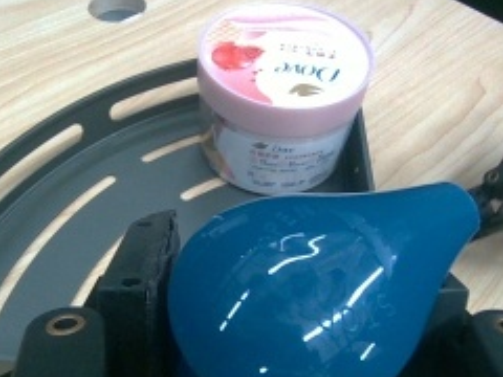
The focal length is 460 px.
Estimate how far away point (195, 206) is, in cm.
27.1
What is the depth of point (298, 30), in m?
0.256
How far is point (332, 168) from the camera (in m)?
0.279
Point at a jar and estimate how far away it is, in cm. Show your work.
Position in the image: (286, 59)
Edges: (202, 98), (361, 98)
Apparent size = 361 - 202 = 159 px
Actual size ~ 8.3 cm
Depth = focal length * actual size / apparent size = 460 * 8.3 / 159 = 24.0 cm
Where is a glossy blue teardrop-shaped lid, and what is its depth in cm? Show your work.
Position in the image: (311, 271)
Edges: (171, 318), (435, 297)
Apparent size = sqrt((435 - 171)**2 + (318 - 297)**2) = 265 px
Actual size ~ 4.5 cm
Depth = focal length * actual size / apparent size = 460 * 4.5 / 265 = 7.8 cm
